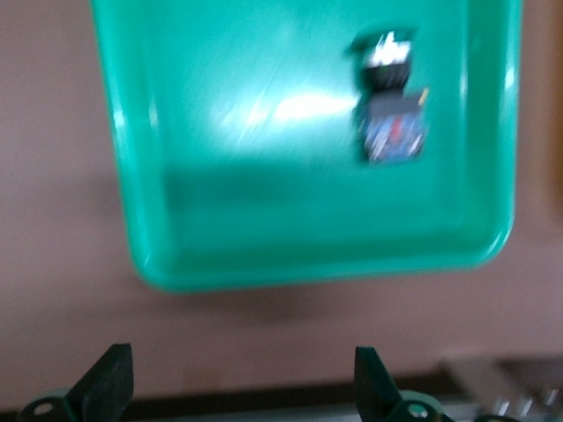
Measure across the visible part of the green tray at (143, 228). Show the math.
Real size ≈ 25.3 cm
Edge pixels: (113, 137), (516, 137)
Size in pixels = 516 − 113 = 403 px
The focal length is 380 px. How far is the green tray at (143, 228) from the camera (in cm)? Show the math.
Distance from the camera = focal length × real size / size in pixels = 380 × 25.3 / 403 = 23.9 cm
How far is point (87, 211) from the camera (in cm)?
26.9
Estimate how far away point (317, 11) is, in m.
0.243
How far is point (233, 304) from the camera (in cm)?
28.3
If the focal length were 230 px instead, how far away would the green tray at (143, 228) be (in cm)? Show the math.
Distance from the camera = focal length × real size / size in pixels = 230 × 25.3 / 403 = 14.4 cm
